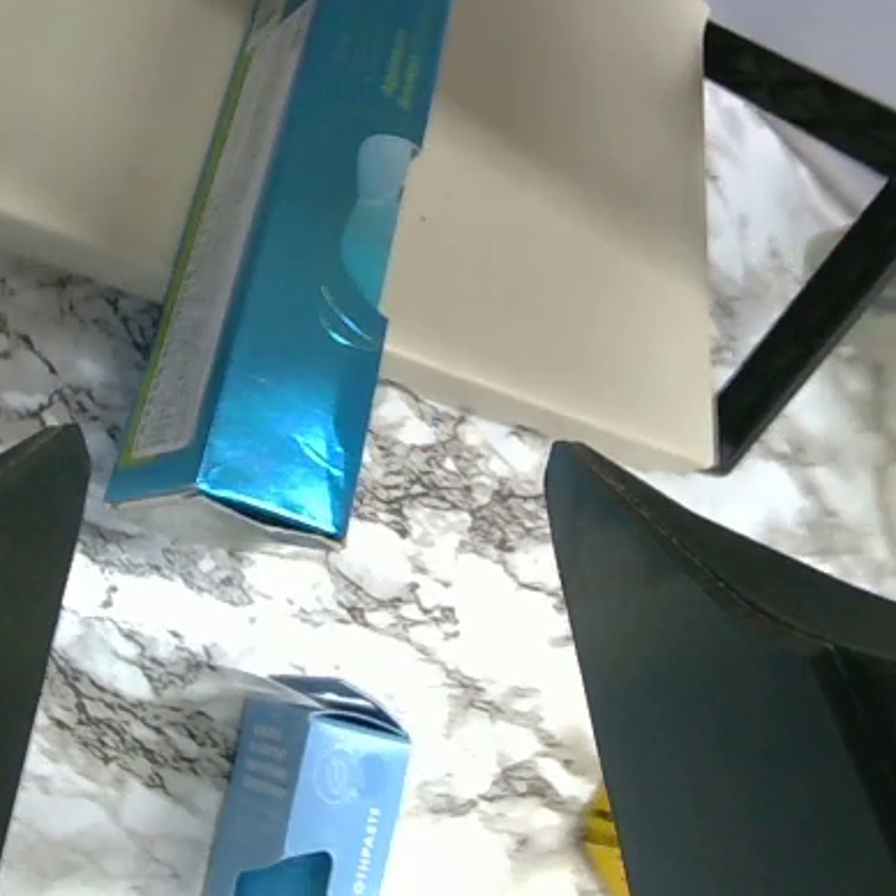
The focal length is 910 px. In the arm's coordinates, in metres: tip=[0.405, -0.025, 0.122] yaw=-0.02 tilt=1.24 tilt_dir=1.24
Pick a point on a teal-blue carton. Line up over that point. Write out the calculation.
Teal-blue carton: pixel (243, 444)
Spot straight below the gripper: (191, 484)
Error right in the image ≈ 0.010 m
Error up in the image ≈ 0.008 m
Image right, in the arm's axes = (cos(yaw), sin(yaw)) = (cos(-0.02), sin(-0.02)) = (1.000, -0.020)
Image up, in the arm's axes = (-sin(yaw), cos(yaw)) = (0.020, 1.000)
Move = error right × image right + error up × image up = 0.010 × (1.000, -0.020) + 0.008 × (0.020, 1.000) = (0.010, 0.008) m
New position = tip + move = (0.405, -0.025) + (0.010, 0.008) = (0.415, -0.017) m
Distance to move = √(0.010² + 0.008²) = 0.013 m
Already lined up (within 0.02 m)? 0.013 < 0.02, so yes
